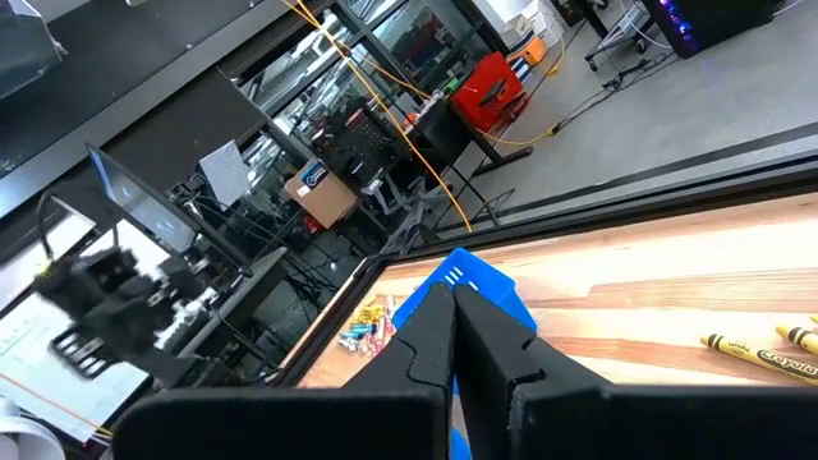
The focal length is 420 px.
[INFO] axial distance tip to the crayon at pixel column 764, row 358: 8.4 centimeters
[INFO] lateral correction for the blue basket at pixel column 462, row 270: right
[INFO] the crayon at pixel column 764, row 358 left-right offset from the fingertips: right 17.3 centimeters
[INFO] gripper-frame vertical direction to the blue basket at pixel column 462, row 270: down
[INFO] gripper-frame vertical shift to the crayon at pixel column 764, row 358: down 8.5 centimeters
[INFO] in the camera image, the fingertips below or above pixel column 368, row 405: above
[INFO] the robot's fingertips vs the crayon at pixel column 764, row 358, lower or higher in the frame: higher
